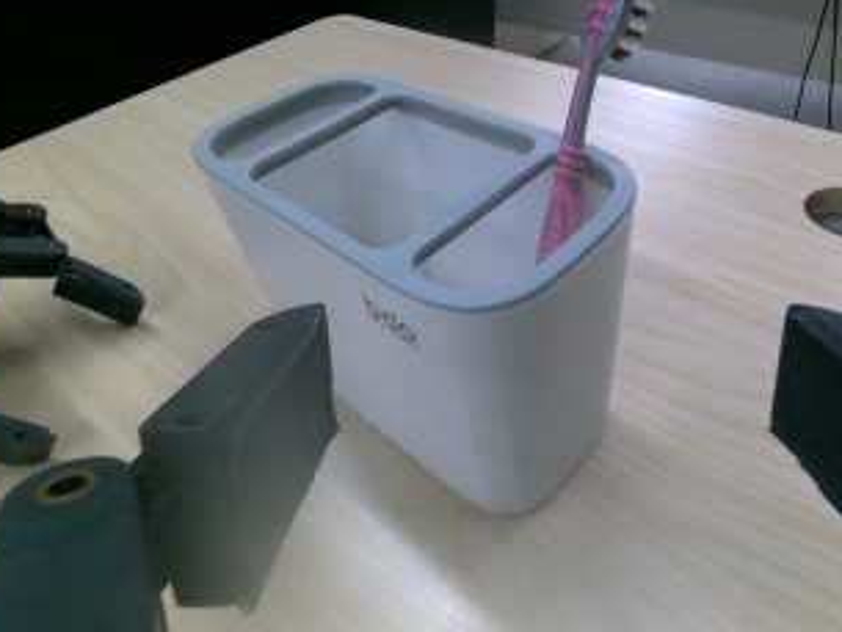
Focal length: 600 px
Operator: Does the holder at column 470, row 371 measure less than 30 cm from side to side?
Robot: Yes
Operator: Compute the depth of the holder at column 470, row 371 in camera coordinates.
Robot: Roughly 16 cm
